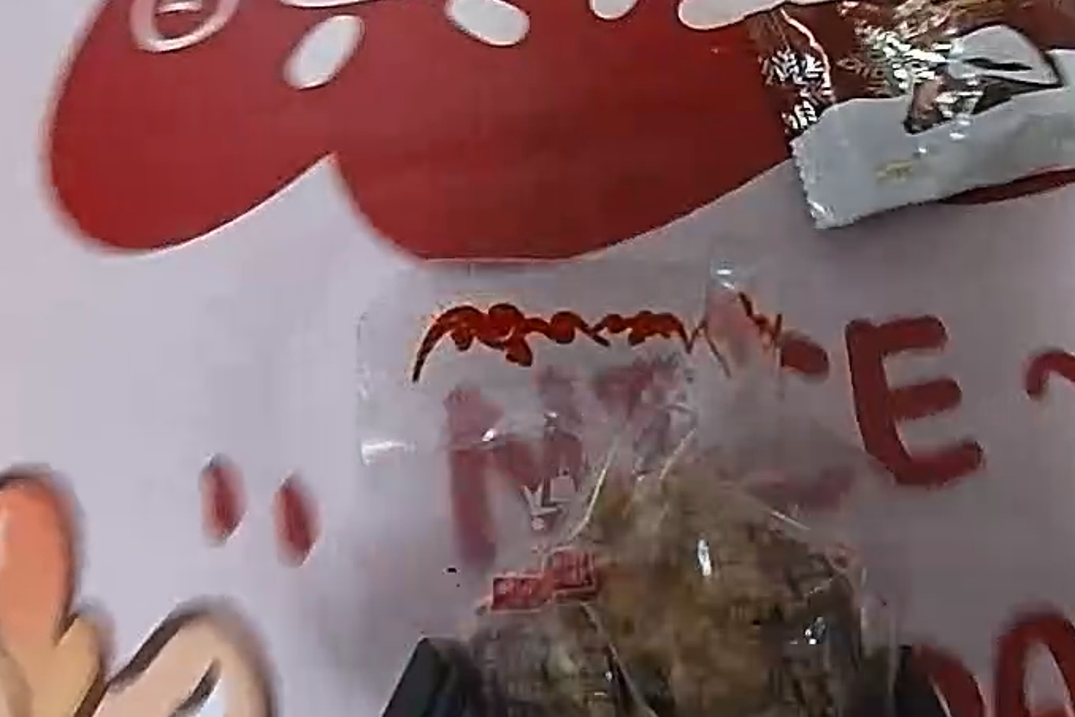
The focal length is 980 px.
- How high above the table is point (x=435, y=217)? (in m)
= 0.00
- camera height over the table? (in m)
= 0.16
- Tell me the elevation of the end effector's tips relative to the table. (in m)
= 0.02
